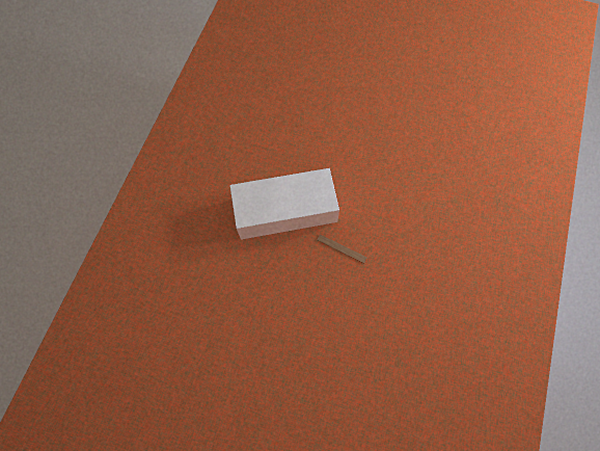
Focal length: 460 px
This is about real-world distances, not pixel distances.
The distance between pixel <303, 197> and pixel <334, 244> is 11.9 centimeters.
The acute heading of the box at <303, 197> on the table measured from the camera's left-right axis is 11 deg.
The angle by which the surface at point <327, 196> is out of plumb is 90 deg.
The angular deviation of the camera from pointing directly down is 21 deg.
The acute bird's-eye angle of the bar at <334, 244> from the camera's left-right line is 28 deg.
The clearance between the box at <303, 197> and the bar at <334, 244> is 2.1 centimeters.
